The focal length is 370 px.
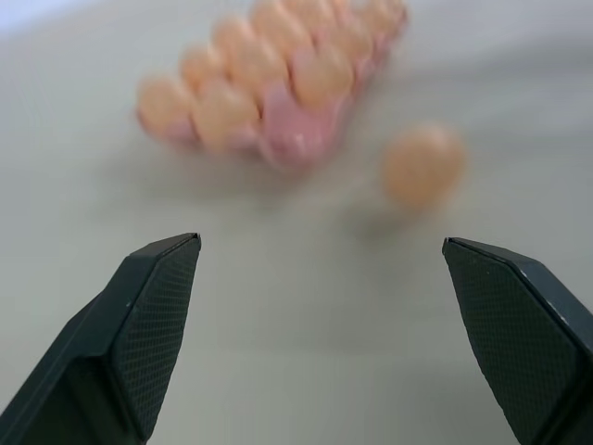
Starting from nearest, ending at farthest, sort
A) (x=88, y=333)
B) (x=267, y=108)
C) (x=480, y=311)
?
1. (x=88, y=333)
2. (x=480, y=311)
3. (x=267, y=108)

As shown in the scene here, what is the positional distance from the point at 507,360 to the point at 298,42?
235 mm

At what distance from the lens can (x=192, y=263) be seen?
0.096 m

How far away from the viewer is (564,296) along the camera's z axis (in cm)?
6.6

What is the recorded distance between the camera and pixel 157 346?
0.072 m

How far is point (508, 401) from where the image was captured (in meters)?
0.072

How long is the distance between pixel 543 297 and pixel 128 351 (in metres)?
0.073

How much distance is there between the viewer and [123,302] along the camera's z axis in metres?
0.063

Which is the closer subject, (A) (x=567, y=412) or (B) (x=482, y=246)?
(A) (x=567, y=412)

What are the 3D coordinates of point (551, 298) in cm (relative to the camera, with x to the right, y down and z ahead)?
(4.6, 1.4, 6.5)

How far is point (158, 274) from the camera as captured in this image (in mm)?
73

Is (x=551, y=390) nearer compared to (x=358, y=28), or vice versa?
(x=551, y=390)

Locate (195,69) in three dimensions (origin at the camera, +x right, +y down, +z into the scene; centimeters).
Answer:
(-6.8, -10.4, 24.3)

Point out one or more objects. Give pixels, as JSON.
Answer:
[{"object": "egg", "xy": [423, 167]}]

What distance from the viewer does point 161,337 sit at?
7.3cm

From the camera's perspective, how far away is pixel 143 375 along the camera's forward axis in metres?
0.065

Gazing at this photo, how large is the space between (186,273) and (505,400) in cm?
7.6
